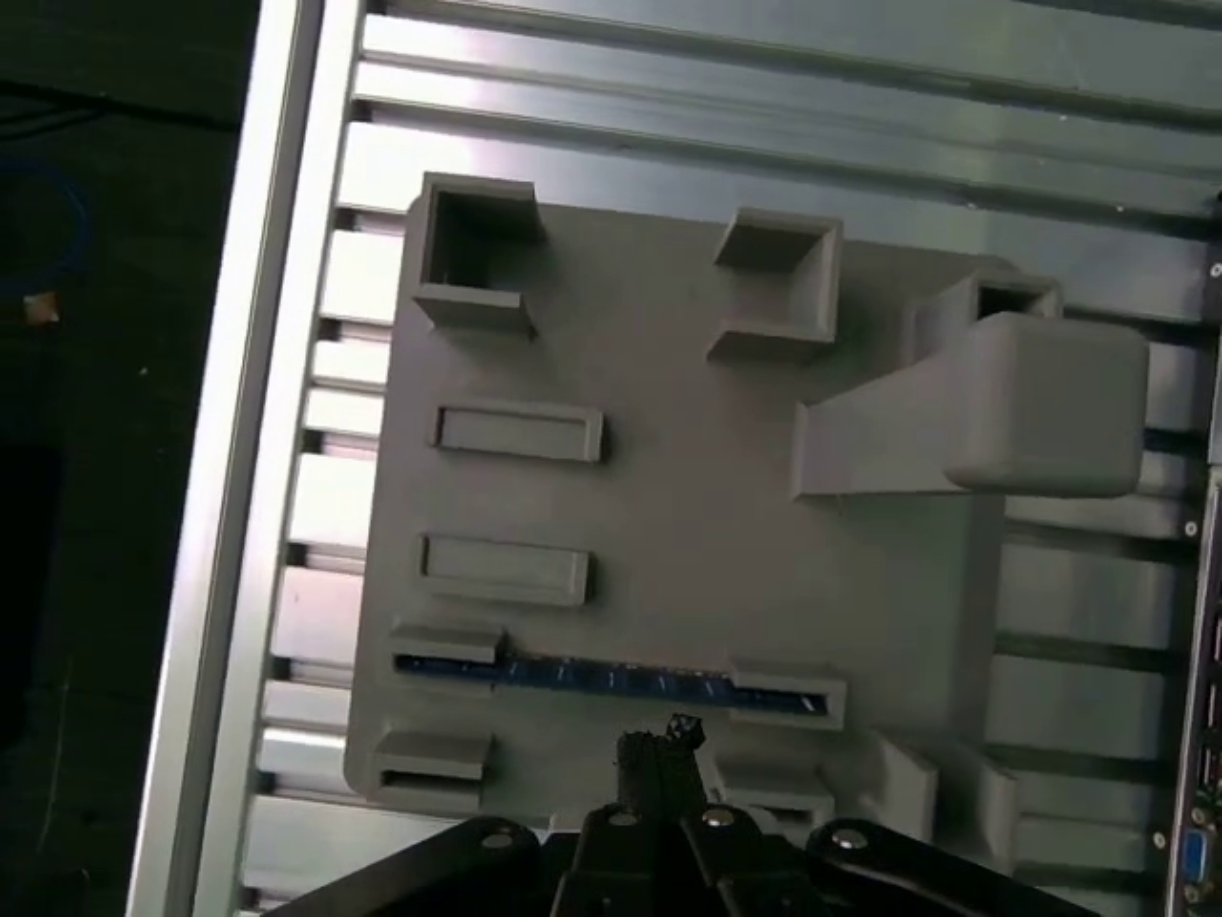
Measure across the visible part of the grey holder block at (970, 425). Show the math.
Actual size ≈ 2.8 cm
Opposite edges: (970, 327), (970, 490)
Apparent size = 490 - 327 = 163 px
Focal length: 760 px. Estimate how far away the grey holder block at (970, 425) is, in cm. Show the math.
Distance = focal length · actual size / apparent size = 760 · 2.8 / 163 = 13.1 cm
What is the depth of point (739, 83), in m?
0.271
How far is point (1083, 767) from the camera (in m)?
0.267
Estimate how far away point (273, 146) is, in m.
0.266
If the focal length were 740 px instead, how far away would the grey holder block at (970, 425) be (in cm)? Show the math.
Distance = focal length · actual size / apparent size = 740 · 2.8 / 163 = 12.7 cm
